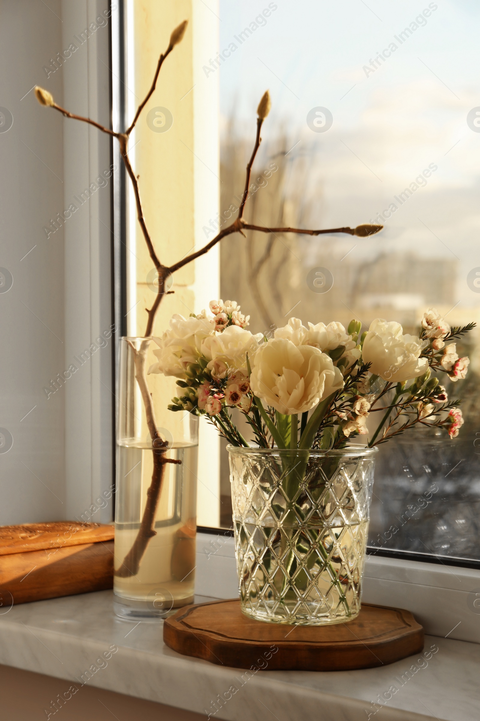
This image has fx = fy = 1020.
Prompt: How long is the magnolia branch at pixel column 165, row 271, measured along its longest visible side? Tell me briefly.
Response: Around 513 mm long.

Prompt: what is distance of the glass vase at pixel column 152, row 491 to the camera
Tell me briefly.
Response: That's 950 mm.

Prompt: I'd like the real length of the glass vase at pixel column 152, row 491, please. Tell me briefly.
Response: 259 mm.

